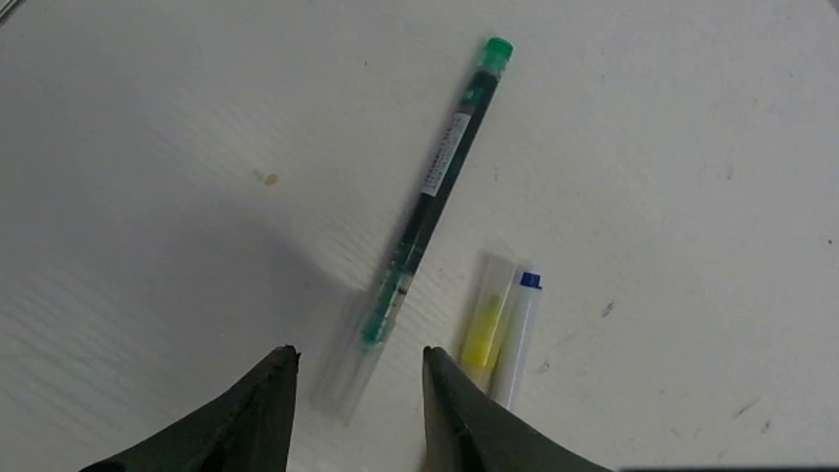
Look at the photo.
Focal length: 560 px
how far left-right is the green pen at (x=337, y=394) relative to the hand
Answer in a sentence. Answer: It comes to 0.011 m left.
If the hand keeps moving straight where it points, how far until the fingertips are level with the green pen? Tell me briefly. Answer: About 0.014 m, forward only.
